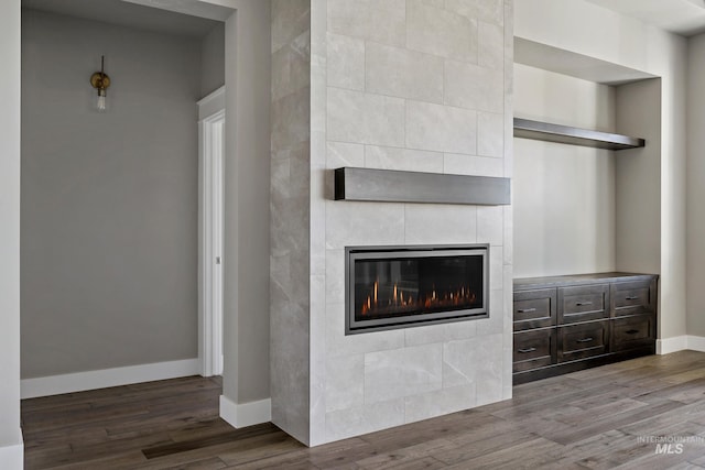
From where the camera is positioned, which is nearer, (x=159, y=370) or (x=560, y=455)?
(x=560, y=455)

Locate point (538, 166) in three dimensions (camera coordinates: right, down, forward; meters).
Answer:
(1.57, -0.58, 4.99)

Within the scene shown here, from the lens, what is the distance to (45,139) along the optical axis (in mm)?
3930

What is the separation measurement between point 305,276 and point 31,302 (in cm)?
210

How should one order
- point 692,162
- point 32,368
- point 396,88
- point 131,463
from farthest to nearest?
point 692,162 → point 32,368 → point 396,88 → point 131,463

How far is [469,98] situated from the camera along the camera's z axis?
11.7ft

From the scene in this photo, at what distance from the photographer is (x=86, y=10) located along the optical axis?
12.8 ft

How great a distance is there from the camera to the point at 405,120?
3.31 m

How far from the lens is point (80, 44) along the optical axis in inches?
160

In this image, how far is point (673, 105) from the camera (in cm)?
531

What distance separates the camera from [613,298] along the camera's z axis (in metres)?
4.82

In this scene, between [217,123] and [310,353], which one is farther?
[217,123]

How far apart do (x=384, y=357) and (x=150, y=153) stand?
236cm

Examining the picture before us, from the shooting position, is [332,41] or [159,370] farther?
[159,370]

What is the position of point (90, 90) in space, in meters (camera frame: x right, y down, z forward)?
(-1.82, -1.00, 4.08)

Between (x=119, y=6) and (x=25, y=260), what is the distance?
1.78 metres

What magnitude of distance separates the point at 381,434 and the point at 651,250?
3.43 m

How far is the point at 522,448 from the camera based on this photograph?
9.61 feet

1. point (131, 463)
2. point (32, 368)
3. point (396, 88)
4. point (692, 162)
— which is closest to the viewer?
point (131, 463)

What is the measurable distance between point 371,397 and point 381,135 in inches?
56.1

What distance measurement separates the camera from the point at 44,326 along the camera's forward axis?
155 inches

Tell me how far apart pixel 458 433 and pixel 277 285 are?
1273mm

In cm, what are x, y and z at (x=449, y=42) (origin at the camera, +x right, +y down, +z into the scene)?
(58, -114, 349)
